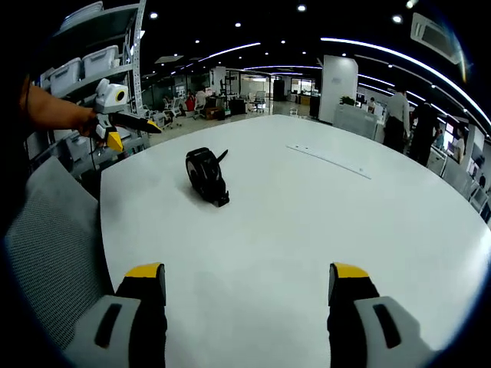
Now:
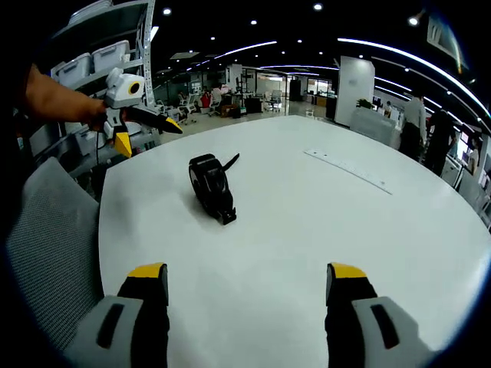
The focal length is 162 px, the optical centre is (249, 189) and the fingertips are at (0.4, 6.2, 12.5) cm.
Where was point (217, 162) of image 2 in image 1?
[211, 153]
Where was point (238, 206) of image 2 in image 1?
[230, 192]
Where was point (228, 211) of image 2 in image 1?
[222, 195]
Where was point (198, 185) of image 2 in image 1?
[195, 175]
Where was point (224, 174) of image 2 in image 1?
[218, 164]
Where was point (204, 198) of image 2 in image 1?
[201, 185]
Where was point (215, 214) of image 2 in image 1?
[210, 199]
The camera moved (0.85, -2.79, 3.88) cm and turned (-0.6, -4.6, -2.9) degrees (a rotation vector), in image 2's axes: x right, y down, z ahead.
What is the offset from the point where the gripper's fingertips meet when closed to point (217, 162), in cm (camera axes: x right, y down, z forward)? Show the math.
Match in image 1: (211, 153)
Lens distortion: small
With the camera's turn undone = (211, 153) rotated by (0.6, 4.6, 2.9) degrees = (226, 150)
Disparity in y = 150 - 162 = -12 px
Pixels from centre = 150 - 189 = -39 px
Depth = (focal length · move down - pixels from centre · move ahead) / disparity = (162 · (-2.79) - (-39) · 3.88) / (-12) = (-451.98 - (-151.32)) / (-12) = -300.66 / (-12) = 25.1 cm
Right of the camera ≈ -5.1 cm
Down from the camera ≈ -4.3 cm
From the fingertips = (right, down, depth) - fingertips = (-5.1, -4.3, 25.1) - (0.4, 6.2, 12.5) = (-5.5, -10.5, 12.6) cm
Between the fingers? no
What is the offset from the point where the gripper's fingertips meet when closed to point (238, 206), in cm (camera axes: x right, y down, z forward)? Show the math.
Match in image 1: (230, 192)
Lens distortion: small
With the camera's turn undone = (230, 192) rotated by (0.6, 4.6, 2.9) degrees = (243, 190)
Disparity in y = 190 - 206 = -16 px
Pixels from centre = 190 - 189 = 1 px
Depth = (focal length · move down - pixels from centre · move ahead) / disparity = (162 · (-2.79) - 1 · 3.88) / (-16) = (-451.98 - 3.88) / (-16) = -455.86 / (-16) = 28.5 cm
Right of the camera = (x - centre x) · depth / focal length = (238 - 249) · 28.5 / 162 = -1.9 cm
Down from the camera = (y - centre y) · depth / focal length = (206 - 189) · 28.5 / 162 = 3.0 cm
From the fingertips = (right, down, depth) - fingertips = (-1.9, 3.0, 28.5) - (0.4, 6.2, 12.5) = (-2.3, -3.2, 16.0) cm
Between the fingers? no
